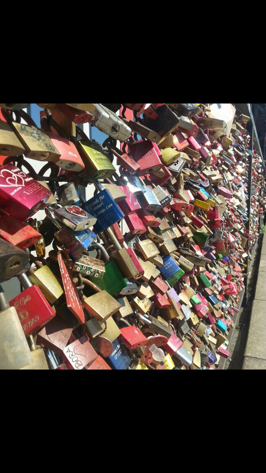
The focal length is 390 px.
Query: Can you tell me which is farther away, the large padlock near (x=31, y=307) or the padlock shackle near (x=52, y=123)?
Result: the padlock shackle
